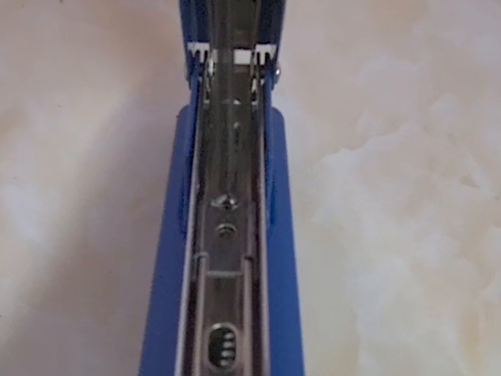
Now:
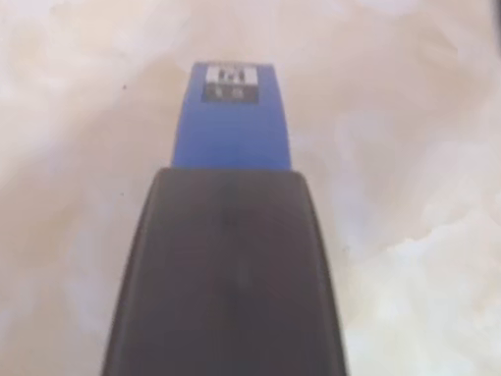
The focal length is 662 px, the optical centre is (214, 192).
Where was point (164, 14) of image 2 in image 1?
out of view
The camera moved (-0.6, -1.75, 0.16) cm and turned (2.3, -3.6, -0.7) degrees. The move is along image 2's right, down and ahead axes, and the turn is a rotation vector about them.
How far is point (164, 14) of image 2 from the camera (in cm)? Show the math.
Match in image 1: out of view, so can't triangulate
Depth ≈ 23.2 cm
